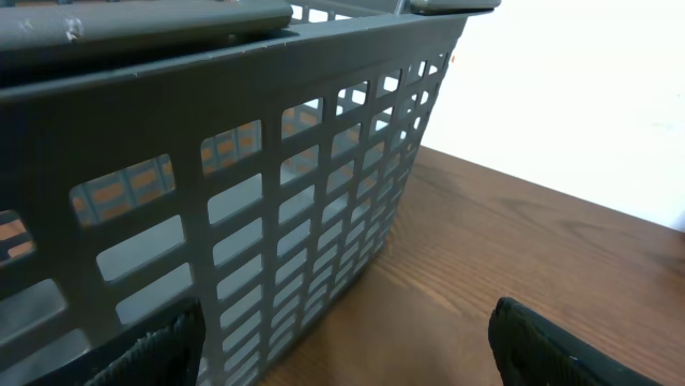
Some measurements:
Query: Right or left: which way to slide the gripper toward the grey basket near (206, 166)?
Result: left
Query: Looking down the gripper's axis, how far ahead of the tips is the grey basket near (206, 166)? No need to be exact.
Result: ~4 centimetres
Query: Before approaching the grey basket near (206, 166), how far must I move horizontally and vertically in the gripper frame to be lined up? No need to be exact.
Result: 4 centimetres left, then 3 centimetres up
